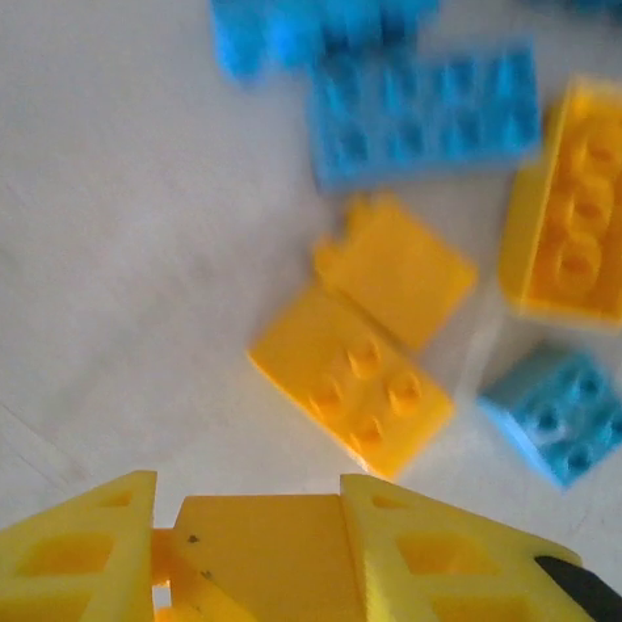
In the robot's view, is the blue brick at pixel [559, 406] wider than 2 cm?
Yes
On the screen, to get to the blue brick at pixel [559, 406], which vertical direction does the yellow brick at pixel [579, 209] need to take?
down
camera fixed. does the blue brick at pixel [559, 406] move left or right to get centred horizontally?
left
